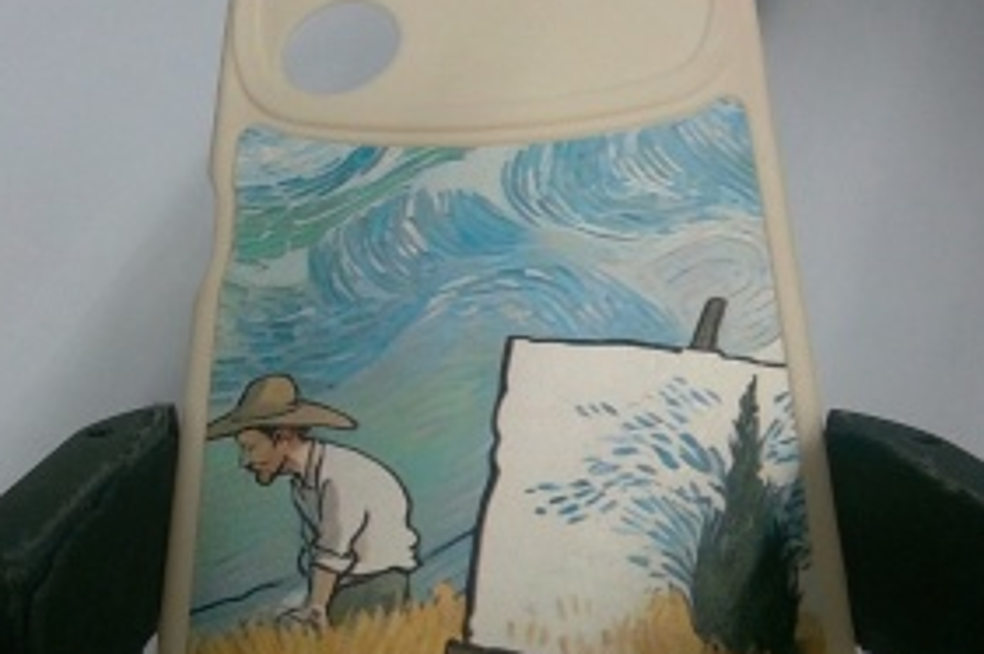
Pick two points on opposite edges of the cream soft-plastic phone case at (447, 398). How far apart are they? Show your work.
Physical size ≈ 7.0 cm
Edge pixels: (183, 398), (814, 398)
Size in the image = 814 − 183 = 631 px
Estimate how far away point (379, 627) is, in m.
0.076
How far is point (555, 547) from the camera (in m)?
0.078
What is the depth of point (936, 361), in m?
0.226
